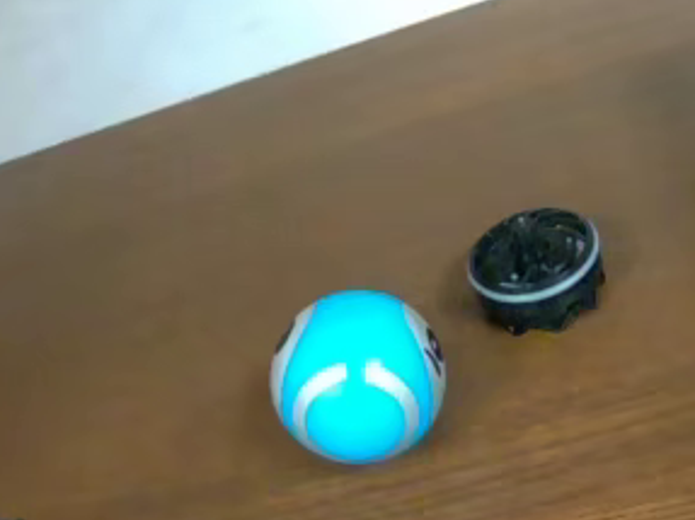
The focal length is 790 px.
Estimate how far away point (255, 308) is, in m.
0.38
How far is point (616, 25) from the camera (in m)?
0.47
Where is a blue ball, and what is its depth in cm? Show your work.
Pixel: (357, 361)
Edges: (272, 377), (444, 377)
Size in the image = 444 - 272 = 172 px
True size ≈ 5.7 cm
Depth = focal length × true size / size in the image = 790 × 5.7 / 172 = 26.2 cm
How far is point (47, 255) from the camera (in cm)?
49.6
